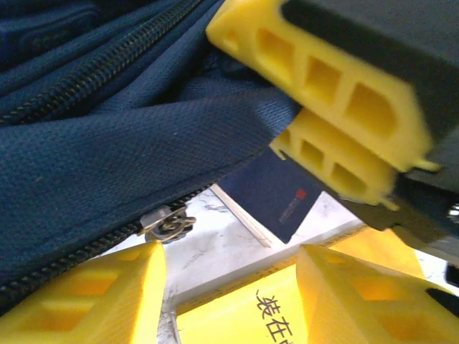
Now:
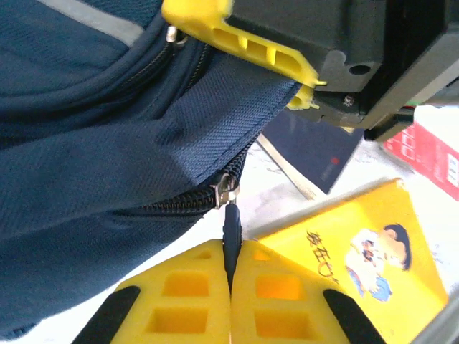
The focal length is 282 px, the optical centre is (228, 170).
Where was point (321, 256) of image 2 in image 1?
[279, 331]
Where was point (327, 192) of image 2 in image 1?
[287, 240]
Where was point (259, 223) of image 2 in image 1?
[187, 285]
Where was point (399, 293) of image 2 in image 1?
out of view
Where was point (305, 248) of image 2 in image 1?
[253, 321]
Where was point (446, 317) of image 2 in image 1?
out of view
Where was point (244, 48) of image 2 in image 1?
moved
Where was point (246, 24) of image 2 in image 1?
moved
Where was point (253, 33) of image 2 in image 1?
moved
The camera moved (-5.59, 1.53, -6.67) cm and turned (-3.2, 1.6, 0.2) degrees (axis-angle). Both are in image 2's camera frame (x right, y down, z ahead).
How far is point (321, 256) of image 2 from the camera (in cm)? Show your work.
Match in image 1: (279, 331)
Lens distortion: small
Corrected for the turn = (279, 331) rotated by (3.2, -1.6, -0.2) degrees = (270, 310)
Shift in y = 310 − 256 = 54 px
Pixels from centre = 310 − 170 = 140 px
Depth = (focal length × move down − pixels from centre × move ahead) / shift = (282 × 1.53 − 140 × (-6.67)) / 54 = (431.46 − (-933.8)) / 54 = 1365.26 / 54 = 25.3 cm
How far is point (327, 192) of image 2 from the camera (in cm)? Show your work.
Match in image 1: (287, 240)
Lens distortion: small
Corrected for the turn = (287, 240) rotated by (3.2, -1.6, -0.2) degrees = (278, 223)
Shift in x = 278 − 327 = -49 px
Pixels from centre = 278 − 228 = 50 px
Depth = (focal length × move right − pixels from centre × move ahead) / shift = (282 × (-5.59) − 50 × (-6.67)) / (-49) = (-1576.38 − (-333.5)) / (-49) = -1242.88 / (-49) = 25.4 cm
